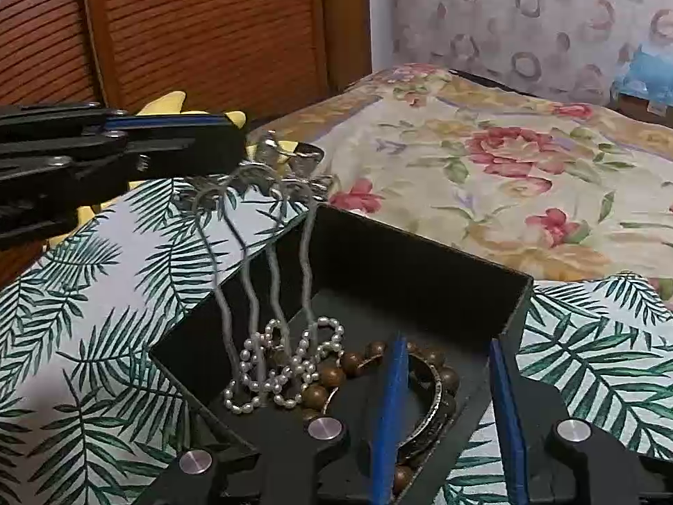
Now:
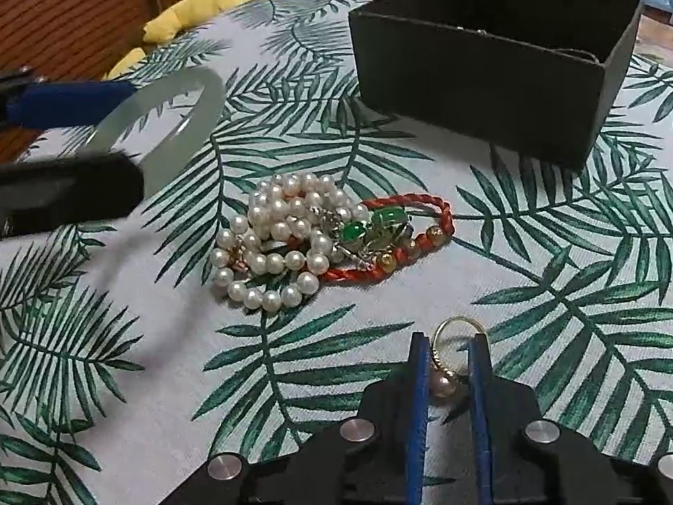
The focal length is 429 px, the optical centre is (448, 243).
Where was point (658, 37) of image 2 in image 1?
[632, 137]
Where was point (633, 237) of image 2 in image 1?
out of view
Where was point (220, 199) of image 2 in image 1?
out of view
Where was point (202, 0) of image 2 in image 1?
hidden
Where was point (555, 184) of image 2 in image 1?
out of view
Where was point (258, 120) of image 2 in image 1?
[118, 409]
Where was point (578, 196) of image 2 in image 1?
out of view
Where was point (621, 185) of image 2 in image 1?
out of view
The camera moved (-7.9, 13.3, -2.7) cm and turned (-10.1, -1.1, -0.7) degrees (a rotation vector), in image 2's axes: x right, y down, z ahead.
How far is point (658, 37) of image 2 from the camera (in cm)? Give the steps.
In image 1: (632, 137)
Lens distortion: too large to triangulate
Estimated depth ≈ 104.6 cm
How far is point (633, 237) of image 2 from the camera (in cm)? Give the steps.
In image 1: out of view, so can't triangulate
Estimated depth ≈ 16.7 cm
